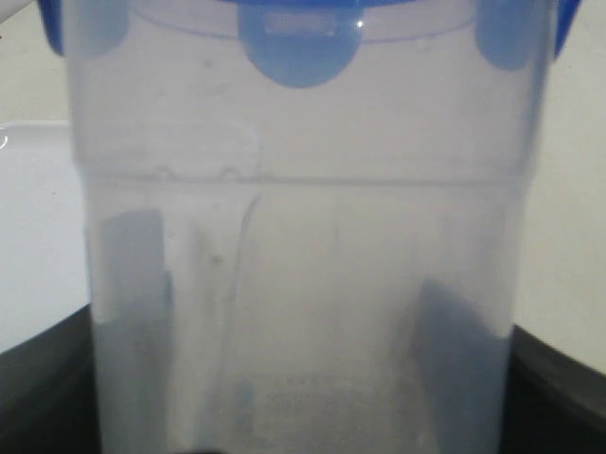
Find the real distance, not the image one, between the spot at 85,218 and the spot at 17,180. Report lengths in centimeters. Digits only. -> 6.0
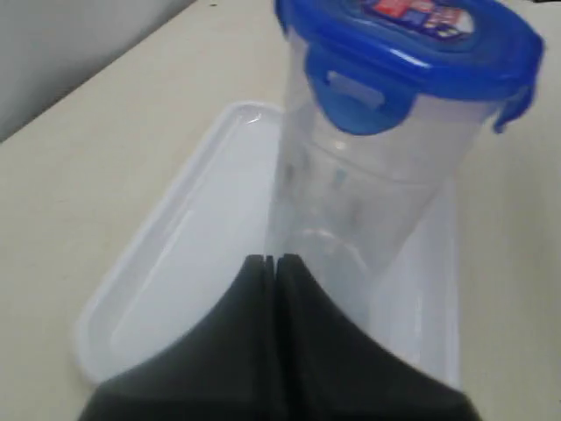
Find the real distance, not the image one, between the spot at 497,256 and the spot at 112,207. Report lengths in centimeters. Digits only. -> 27.2
